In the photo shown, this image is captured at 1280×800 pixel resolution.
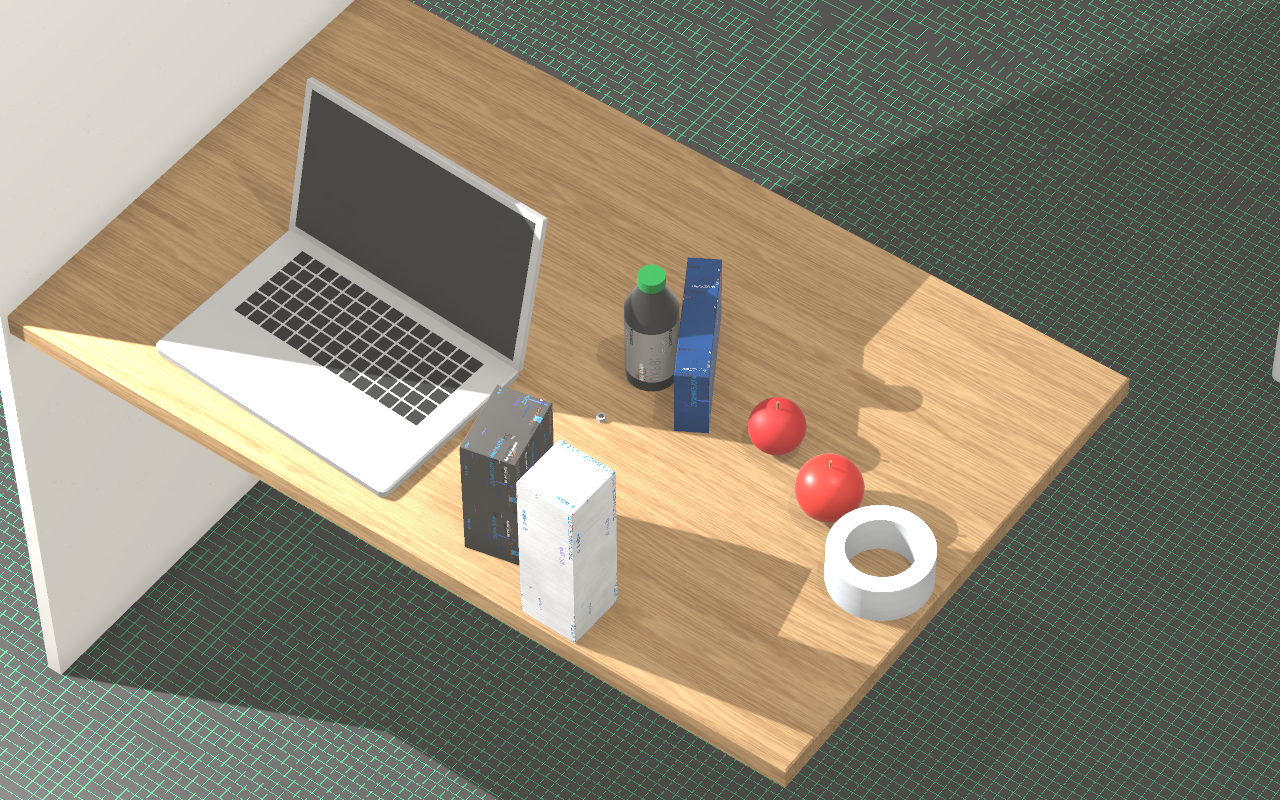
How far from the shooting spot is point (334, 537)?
5543mm

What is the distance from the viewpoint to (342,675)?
212.77 inches

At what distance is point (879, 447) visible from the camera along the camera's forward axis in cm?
479.8

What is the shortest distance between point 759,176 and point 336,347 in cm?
119.0

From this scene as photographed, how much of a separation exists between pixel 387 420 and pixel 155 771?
72.0 cm

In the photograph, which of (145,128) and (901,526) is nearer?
(901,526)

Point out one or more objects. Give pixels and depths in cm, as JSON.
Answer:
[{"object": "box", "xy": [697, 345], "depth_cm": 477.1}]

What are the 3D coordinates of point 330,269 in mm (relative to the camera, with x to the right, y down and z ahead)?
(-340, -144, 4951)

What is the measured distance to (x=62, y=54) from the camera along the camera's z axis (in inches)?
188.01

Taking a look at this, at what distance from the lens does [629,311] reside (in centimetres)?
477.6

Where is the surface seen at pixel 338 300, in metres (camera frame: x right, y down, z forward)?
(-0.330, -0.109, 4.921)

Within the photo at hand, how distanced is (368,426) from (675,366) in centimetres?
33.8

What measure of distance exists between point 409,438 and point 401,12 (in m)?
0.658

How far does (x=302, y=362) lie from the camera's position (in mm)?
4864

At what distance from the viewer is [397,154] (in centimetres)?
482.7

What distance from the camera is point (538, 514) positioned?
451.0cm

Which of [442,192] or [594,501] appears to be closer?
[594,501]
